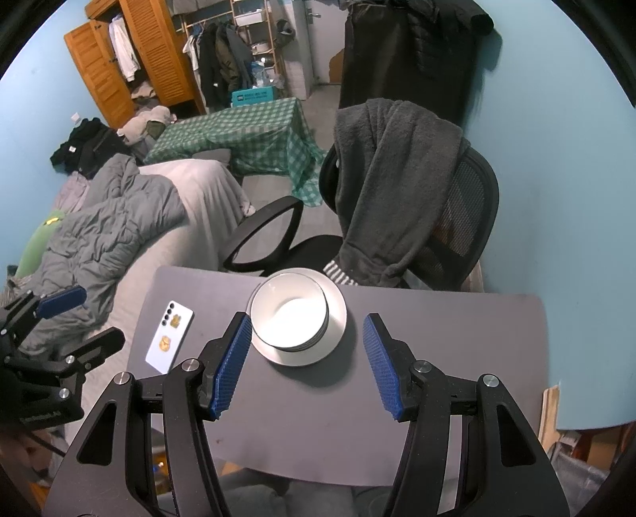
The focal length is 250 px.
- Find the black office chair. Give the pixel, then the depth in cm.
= 457,223, 40.5cm
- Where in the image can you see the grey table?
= 457,350
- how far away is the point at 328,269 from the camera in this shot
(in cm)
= 67.3
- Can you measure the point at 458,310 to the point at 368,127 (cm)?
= 38.7
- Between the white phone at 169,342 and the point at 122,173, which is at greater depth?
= point at 122,173
